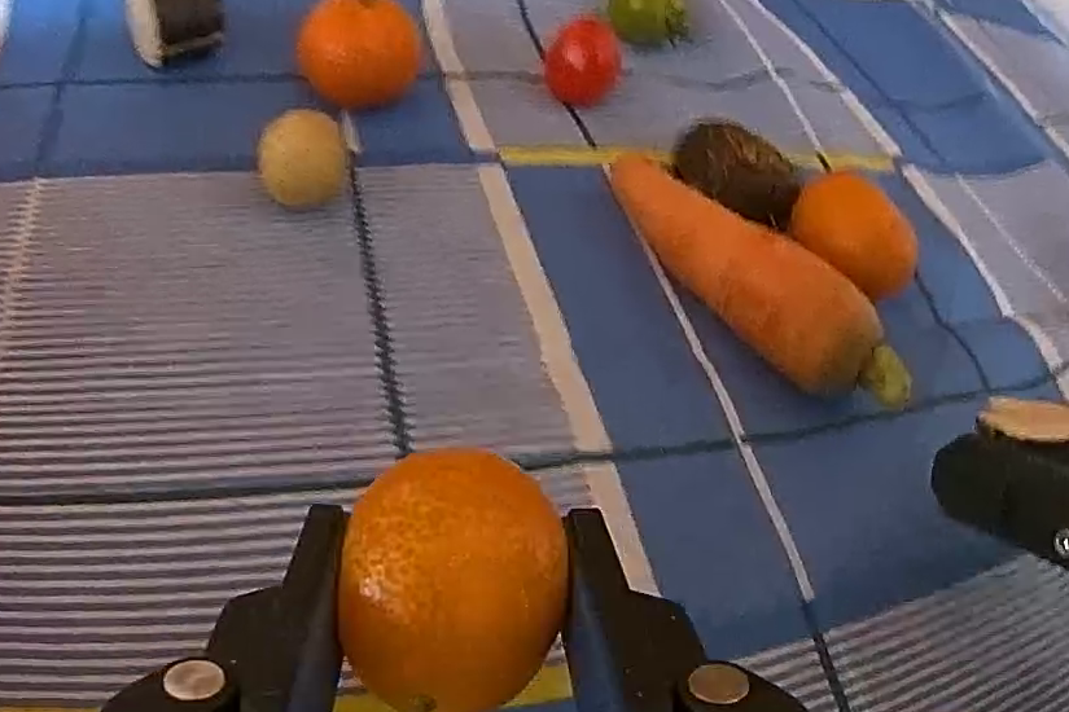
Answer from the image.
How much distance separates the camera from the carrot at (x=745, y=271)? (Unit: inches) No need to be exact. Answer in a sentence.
It's 7 inches away.
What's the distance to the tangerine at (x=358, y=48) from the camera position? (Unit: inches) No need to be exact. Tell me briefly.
Approximately 9 inches.
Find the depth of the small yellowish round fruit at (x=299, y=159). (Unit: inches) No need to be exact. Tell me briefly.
Depth: 8 inches.
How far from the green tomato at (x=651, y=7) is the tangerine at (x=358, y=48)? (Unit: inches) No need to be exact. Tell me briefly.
Around 5 inches.
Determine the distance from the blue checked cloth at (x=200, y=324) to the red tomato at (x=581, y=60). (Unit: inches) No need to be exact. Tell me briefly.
Approximately 6 inches.
